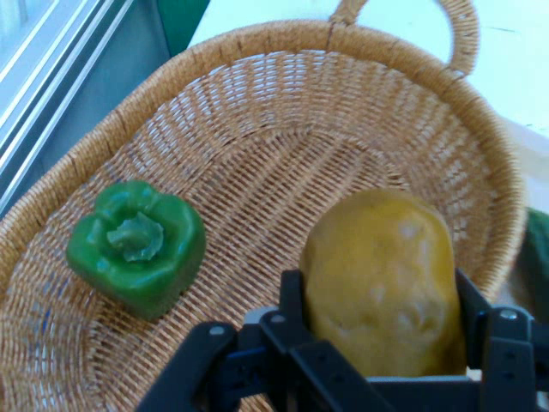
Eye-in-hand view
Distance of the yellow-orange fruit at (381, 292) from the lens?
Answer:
roughly 14.6 centimetres
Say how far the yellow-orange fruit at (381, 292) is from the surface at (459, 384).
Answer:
roughly 3.9 centimetres
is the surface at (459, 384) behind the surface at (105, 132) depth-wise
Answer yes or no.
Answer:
no
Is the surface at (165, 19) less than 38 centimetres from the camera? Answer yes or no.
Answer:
no
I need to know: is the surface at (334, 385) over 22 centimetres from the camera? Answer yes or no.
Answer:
no
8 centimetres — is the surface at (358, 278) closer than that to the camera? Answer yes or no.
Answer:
no
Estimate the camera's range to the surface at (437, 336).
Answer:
roughly 14.4 centimetres
